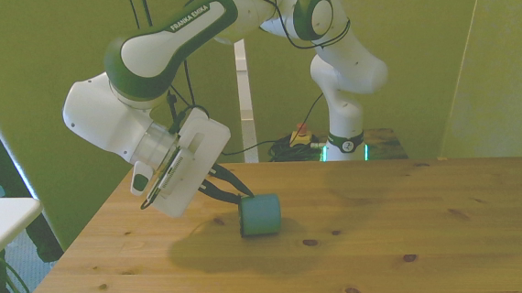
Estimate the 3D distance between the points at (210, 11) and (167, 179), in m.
0.299
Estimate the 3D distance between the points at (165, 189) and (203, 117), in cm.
15.1
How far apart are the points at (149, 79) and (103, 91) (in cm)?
12.3
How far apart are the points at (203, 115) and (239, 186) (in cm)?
14.6
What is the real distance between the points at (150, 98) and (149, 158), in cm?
10.7
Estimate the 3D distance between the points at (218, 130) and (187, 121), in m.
0.056
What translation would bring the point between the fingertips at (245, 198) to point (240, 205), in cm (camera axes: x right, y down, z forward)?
-1.0, 1.4, -0.8
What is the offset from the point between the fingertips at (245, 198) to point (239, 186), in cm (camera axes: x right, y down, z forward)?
-0.9, -2.4, -2.4
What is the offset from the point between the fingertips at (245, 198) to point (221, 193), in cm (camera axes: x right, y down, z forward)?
-4.4, -0.9, -2.5
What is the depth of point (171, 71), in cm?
55.1
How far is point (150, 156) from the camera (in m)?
0.605
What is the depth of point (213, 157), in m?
0.653
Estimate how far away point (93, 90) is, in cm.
58.3
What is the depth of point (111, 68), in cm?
51.9
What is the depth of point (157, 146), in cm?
60.5
